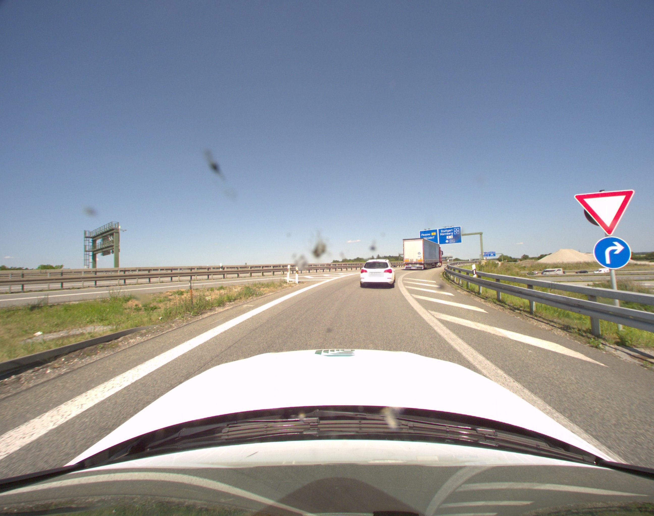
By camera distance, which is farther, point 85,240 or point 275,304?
point 85,240

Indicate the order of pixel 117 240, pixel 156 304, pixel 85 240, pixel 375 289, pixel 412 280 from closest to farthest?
pixel 156 304 < pixel 375 289 < pixel 412 280 < pixel 117 240 < pixel 85 240

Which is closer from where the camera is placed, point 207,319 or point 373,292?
point 207,319

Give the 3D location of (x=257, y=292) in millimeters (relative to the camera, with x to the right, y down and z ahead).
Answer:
(-3043, 1482, 10120)

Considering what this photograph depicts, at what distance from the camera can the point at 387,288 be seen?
12582 millimetres

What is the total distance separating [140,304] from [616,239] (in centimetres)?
1360

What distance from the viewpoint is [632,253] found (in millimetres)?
5518

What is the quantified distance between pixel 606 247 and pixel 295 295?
9.14m

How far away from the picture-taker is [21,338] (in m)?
5.08

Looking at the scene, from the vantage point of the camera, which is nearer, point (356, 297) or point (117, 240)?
point (356, 297)

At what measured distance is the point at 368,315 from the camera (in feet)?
21.5

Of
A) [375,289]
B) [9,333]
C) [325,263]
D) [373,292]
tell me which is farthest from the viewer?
[325,263]

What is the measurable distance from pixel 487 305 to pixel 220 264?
1901cm

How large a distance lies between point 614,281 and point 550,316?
210ft

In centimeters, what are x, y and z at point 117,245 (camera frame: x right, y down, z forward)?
(-3798, -194, 4339)

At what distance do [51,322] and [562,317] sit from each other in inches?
519

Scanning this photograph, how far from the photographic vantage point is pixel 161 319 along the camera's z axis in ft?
20.4

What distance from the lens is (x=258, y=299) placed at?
892 cm

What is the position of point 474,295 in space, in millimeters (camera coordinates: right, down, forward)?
(6062, 1620, 10389)

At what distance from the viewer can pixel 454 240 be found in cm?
5971

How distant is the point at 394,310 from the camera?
24.1 ft

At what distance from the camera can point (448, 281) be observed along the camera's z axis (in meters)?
16.4

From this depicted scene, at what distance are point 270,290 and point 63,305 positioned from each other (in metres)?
6.70
